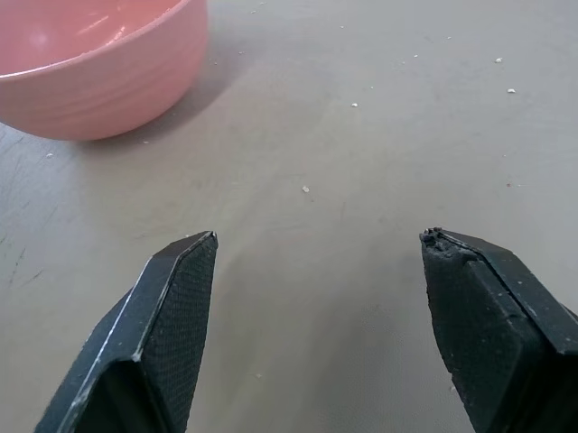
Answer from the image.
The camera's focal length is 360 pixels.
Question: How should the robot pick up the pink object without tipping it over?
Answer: It should grip the rim gently with one finger inside and one outside, then lift it straight up.

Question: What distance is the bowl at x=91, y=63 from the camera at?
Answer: Around 12.9cm.

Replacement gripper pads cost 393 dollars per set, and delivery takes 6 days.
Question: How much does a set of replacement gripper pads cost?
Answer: A set of replacement gripper pads costs 393 dollars.

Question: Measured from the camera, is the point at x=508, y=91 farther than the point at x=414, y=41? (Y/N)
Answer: N

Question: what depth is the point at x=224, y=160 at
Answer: It's roughly 16.1cm from the lens.

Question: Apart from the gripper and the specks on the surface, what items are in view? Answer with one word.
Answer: Bowl

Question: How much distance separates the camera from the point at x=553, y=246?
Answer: Close to 11.4cm.

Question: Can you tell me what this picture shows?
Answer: A pink bowl sits at the upper left of a scuffed greyish surface dotted with small pale crumbs, with two dark gripper fingers reaching in from the bottom.

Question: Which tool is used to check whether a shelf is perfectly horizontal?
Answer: A spirit level

